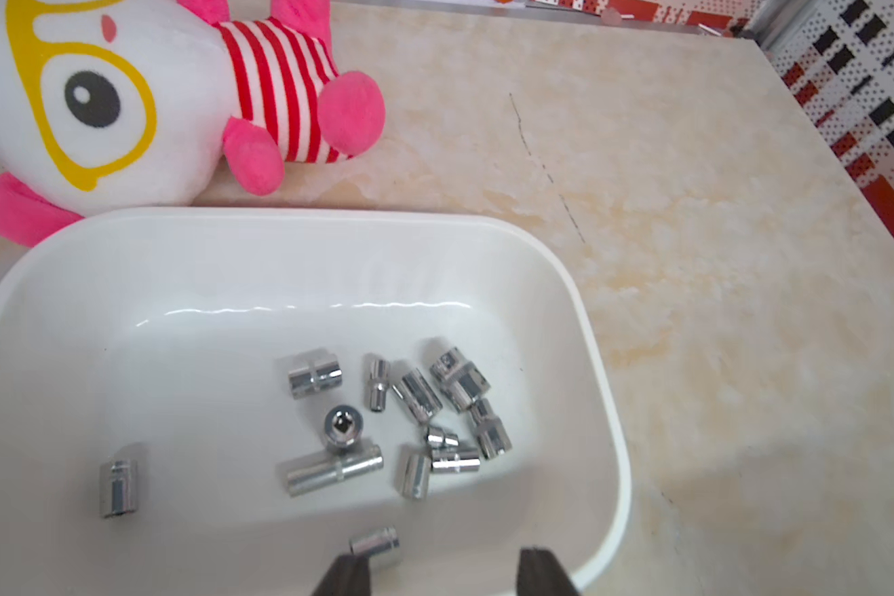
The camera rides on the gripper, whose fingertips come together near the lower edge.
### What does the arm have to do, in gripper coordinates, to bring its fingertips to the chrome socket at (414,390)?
Left 1.4 centimetres, down 5.5 centimetres and forward 13.9 centimetres.

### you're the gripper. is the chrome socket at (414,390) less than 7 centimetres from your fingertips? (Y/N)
N.

